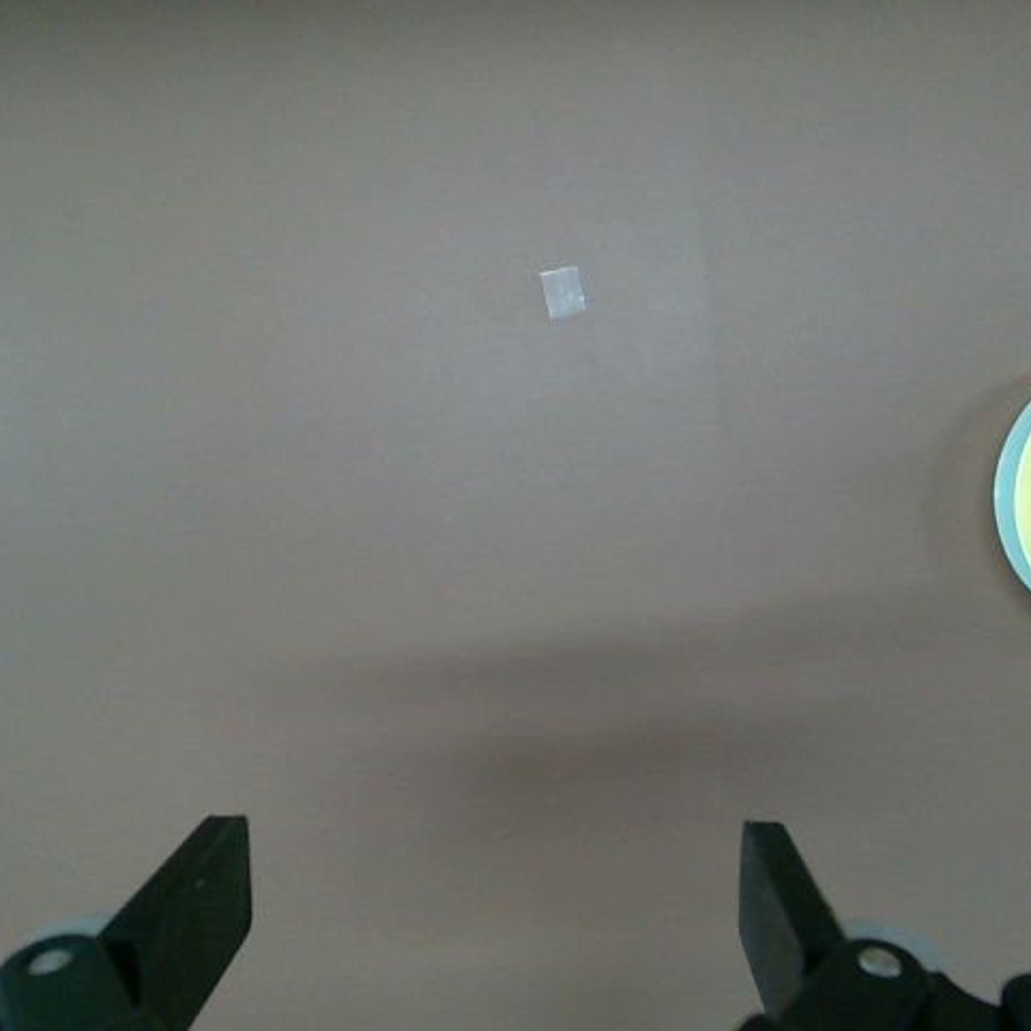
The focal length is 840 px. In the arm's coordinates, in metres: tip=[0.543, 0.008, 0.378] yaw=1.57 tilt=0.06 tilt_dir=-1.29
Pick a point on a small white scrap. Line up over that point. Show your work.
Small white scrap: pixel (565, 295)
Where the gripper would land: (570, 557)
Offset right in the image ≈ 0.000 m
Offset up in the image ≈ 0.169 m
Image right, in the arm's axes = (cos(yaw), sin(yaw)) = (cos(1.57), sin(1.57)) = (0.001, 1.000)
Image up, in the arm's axes = (-sin(yaw), cos(yaw)) = (-1.000, 0.001)
Move = offset right × image right + offset up × image up = 0.000 × (0.001, 1.000) + 0.169 × (-1.000, 0.001) = (-0.169, 0.000) m
Goal = tip + move = (0.543, 0.008) + (-0.169, 0.000) = (0.374, 0.008) m
Distance to move = √((-0.169)² + 0.000²) = 0.169 m
Lined up to begin with (within 0.02 m)? 0.169 ≥ 0.02, so no
